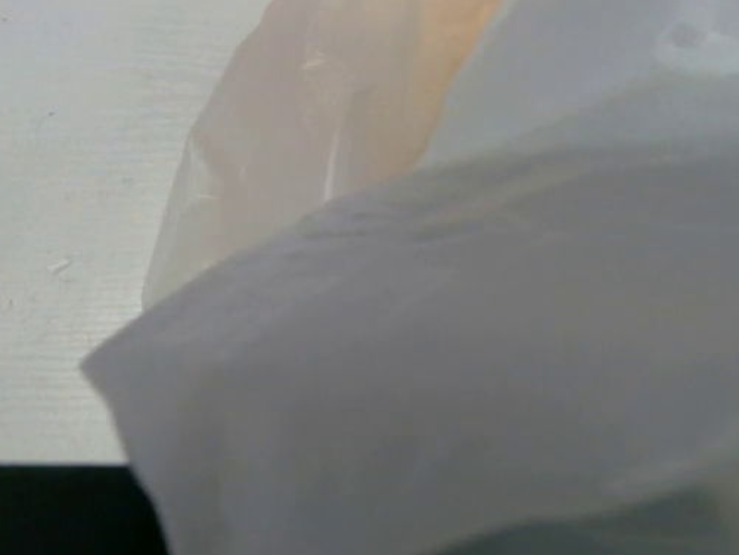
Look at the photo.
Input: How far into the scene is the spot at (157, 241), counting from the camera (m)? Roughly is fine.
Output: 0.21 m
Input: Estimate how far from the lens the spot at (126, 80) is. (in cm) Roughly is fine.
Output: 22 cm
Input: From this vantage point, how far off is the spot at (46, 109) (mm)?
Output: 211 mm
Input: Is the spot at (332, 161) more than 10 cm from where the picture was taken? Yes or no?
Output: yes
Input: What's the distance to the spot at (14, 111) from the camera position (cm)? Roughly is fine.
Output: 21 cm
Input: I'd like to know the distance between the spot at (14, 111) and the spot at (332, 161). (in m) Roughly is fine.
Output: 0.12 m
